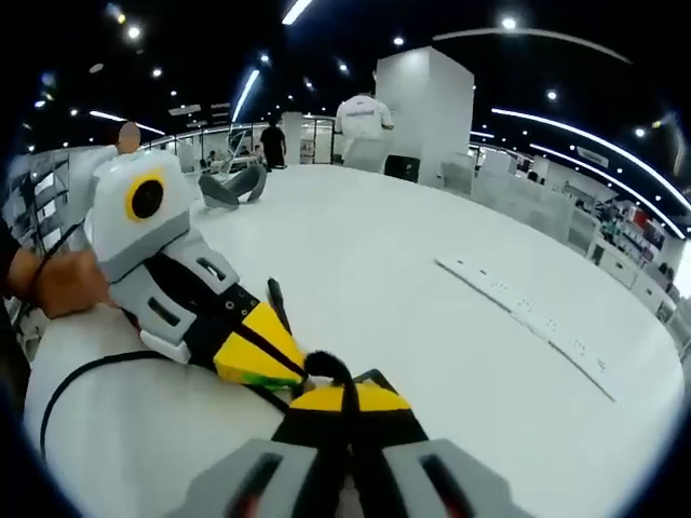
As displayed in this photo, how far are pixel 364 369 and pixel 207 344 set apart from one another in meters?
0.092

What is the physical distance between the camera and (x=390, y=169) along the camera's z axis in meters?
2.233

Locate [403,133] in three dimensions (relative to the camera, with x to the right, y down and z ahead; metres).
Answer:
(0.658, -1.667, 2.252)

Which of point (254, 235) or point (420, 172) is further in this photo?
point (420, 172)

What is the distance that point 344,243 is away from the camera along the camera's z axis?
0.297 metres

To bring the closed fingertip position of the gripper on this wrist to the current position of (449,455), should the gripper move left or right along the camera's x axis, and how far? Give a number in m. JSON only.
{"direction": "right", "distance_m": 0.019}

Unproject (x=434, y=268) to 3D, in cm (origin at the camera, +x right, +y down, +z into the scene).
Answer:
(10.2, -0.7, 25.3)

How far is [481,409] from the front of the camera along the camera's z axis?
10.2 cm

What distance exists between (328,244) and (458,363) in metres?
0.211

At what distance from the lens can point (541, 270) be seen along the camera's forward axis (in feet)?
0.906

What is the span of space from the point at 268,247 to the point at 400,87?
292.5cm

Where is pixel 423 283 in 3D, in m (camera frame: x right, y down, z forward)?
(0.078, 0.009, 0.224)

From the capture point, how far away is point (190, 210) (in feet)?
1.429

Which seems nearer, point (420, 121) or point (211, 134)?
point (420, 121)

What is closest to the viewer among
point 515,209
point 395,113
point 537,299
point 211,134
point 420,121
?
point 537,299

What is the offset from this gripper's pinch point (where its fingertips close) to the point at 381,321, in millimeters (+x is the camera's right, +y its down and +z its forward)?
(15, -19, 45)

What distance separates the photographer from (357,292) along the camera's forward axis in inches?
8.00

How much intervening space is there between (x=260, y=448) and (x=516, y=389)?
15.9cm

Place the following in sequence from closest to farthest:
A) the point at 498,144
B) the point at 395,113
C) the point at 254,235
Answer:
the point at 254,235
the point at 395,113
the point at 498,144

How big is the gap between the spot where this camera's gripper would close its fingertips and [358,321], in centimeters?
4.8

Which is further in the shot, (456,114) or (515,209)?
(456,114)

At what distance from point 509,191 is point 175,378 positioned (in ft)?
3.278

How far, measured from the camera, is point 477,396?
111 millimetres

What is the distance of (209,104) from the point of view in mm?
3566

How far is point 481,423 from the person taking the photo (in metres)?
0.094

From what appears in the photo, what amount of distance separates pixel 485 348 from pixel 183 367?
221 mm

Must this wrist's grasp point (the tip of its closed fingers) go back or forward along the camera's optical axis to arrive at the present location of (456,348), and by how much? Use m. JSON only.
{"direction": "forward", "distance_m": 0.021}
